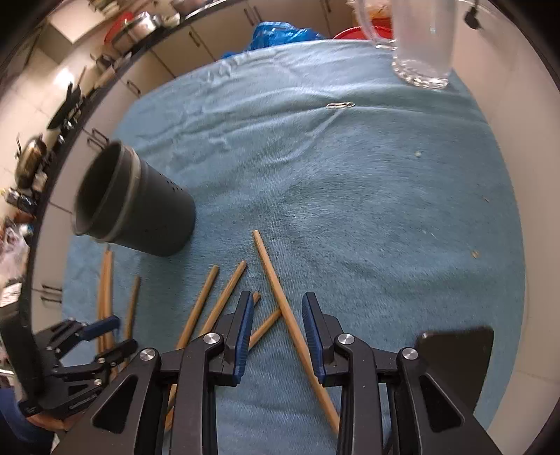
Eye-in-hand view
Compare the slanted chopstick near (277, 291) with the surface at (200, 126): which one is closer to the camera?
=> The slanted chopstick near (277, 291)
What's the z-distance of the paper clip near (340, 105) from the camera?
=> 0.185 m
Using depth, how far is the dark grey holder cup near (140, 210) from the paper clip near (340, 105)?
=> 0.211 m
How far is the dark grey holder cup near (140, 210) from where the picture was taken?
=> 0.135 m
Checking: how far is the surface at (176, 194) from my camera right now?
=> 0.173 m
Which is at less depth: the surface at (459, 208) or the surface at (376, 129)?
=> The surface at (459, 208)
